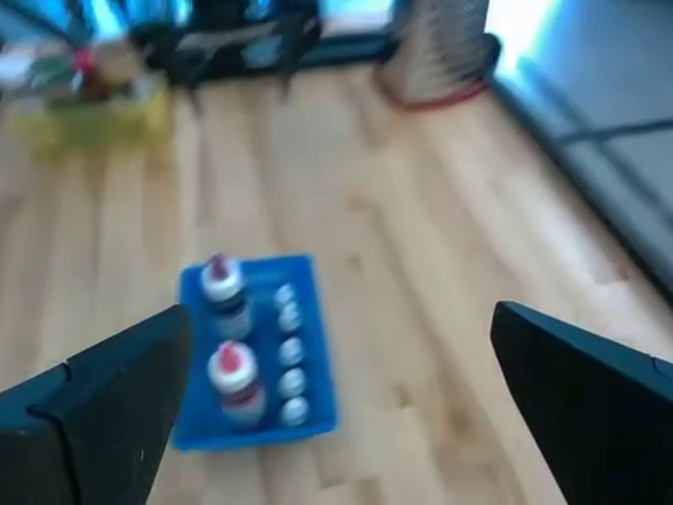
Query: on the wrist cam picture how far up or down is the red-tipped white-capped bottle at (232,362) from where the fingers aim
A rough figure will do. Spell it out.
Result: down by one hundred thirteen millimetres
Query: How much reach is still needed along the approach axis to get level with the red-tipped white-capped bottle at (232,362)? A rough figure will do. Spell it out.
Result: one hundred fifty-two millimetres
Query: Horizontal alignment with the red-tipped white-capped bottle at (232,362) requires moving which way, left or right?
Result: left
